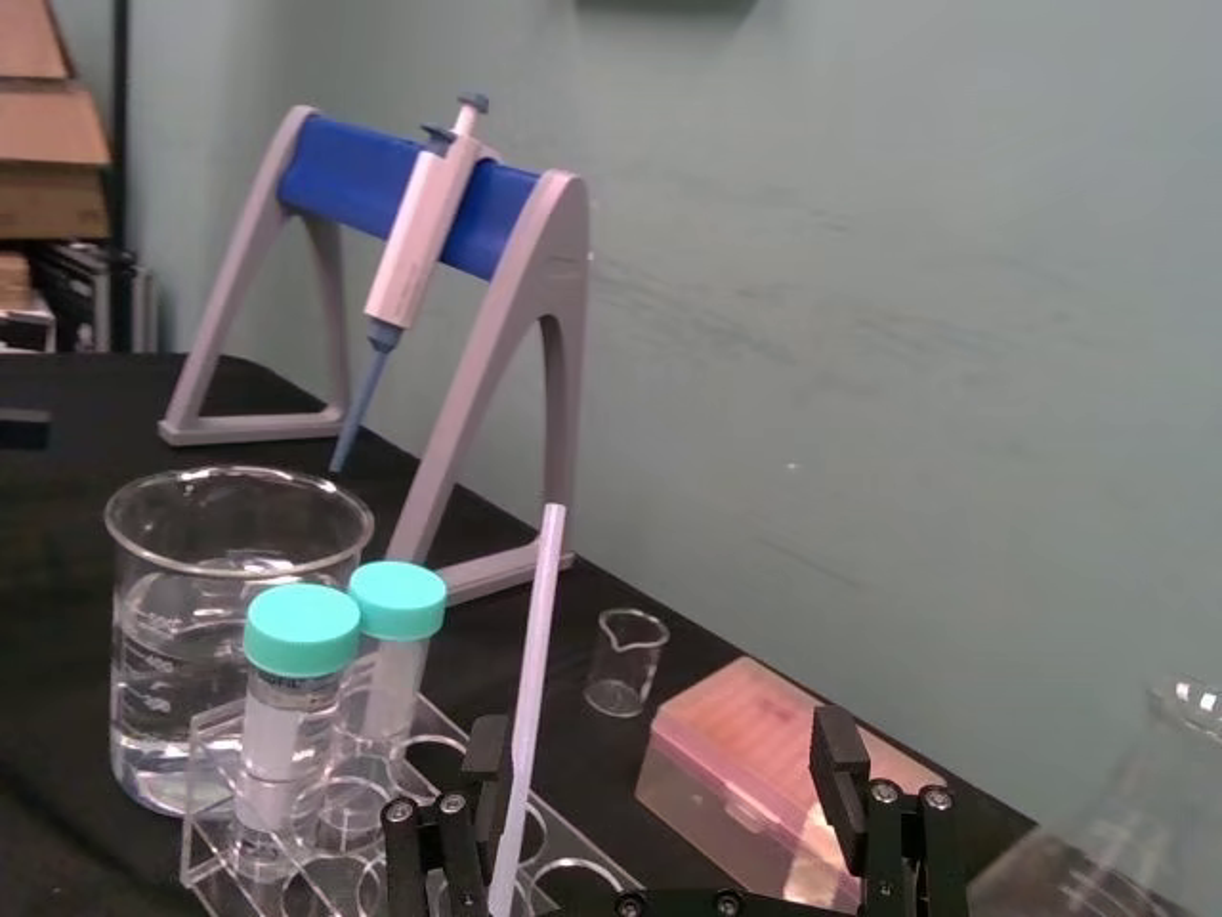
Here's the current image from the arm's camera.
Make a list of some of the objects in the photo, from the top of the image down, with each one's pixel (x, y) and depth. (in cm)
cardboard box: [54, 155]; 145.8 cm
white micropipette: [438, 182]; 43.8 cm
blue pipette stand: [524, 234]; 41.9 cm
cardboard box: [14, 270]; 145.0 cm
white plastic stick: [550, 539]; 23.6 cm
small glass beaker: [195, 547]; 31.0 cm
small glass beaker: [631, 642]; 43.9 cm
glass Erlenmeyer flask: [1150, 845]; 27.2 cm

